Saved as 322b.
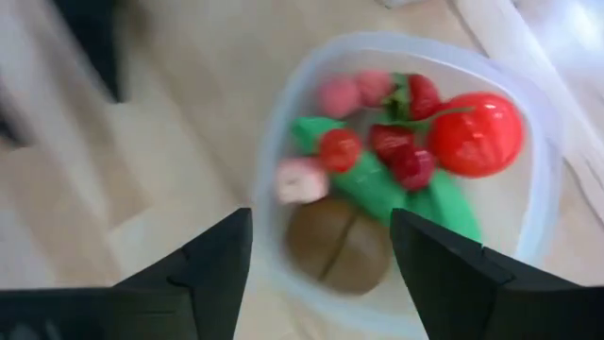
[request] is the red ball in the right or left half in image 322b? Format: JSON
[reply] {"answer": "right"}
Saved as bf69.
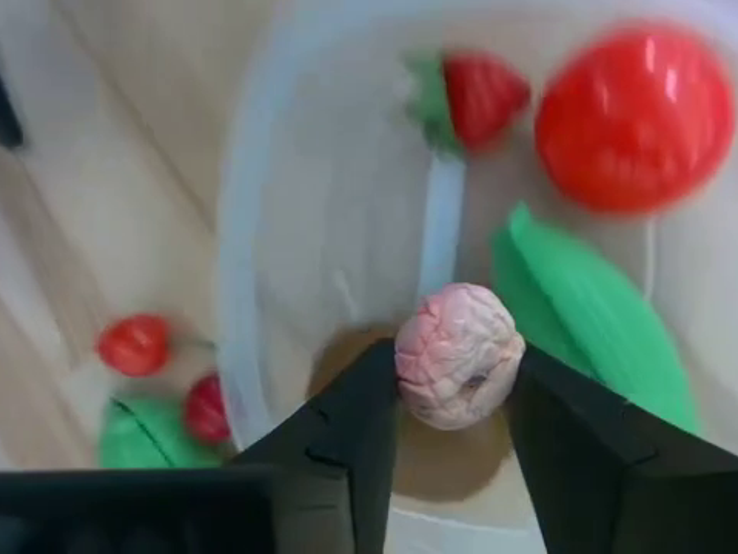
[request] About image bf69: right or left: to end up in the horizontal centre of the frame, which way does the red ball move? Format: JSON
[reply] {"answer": "right"}
